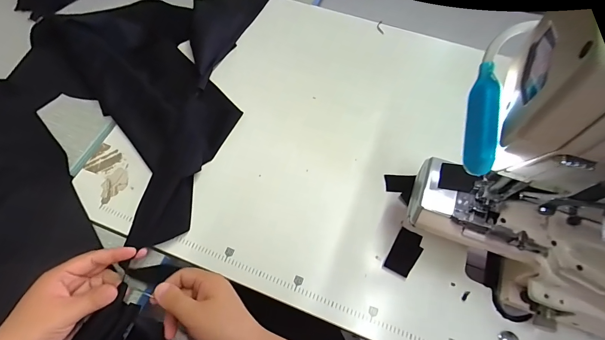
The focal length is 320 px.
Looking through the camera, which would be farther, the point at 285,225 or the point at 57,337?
the point at 285,225

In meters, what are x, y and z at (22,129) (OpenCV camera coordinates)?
(-0.444, -0.064, 0.514)

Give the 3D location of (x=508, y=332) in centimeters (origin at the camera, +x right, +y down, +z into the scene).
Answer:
(25.4, 20.0, 40.1)

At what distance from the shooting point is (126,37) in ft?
1.970

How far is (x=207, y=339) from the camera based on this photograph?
33.3cm

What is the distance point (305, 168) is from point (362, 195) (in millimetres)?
94

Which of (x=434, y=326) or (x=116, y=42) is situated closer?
(x=434, y=326)

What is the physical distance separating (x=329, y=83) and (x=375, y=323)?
0.392 m

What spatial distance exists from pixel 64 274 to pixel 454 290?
0.453 metres

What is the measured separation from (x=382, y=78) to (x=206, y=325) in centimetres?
48.9

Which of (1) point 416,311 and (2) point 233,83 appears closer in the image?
(1) point 416,311

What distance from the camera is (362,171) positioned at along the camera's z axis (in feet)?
1.596

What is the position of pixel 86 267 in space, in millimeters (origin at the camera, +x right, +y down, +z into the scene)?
(-235, 106, 353)

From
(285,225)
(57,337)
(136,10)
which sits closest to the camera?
(57,337)

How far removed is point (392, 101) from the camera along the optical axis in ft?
1.852

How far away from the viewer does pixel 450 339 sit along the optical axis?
0.391 m

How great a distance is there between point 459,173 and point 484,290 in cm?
16.9

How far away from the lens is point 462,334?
0.389m

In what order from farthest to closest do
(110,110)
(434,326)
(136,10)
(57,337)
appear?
(136,10) > (110,110) > (434,326) > (57,337)

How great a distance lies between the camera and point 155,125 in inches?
20.04

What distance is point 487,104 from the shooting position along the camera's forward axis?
23.9 cm

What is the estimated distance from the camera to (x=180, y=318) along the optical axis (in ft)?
1.114

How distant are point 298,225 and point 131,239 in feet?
0.694
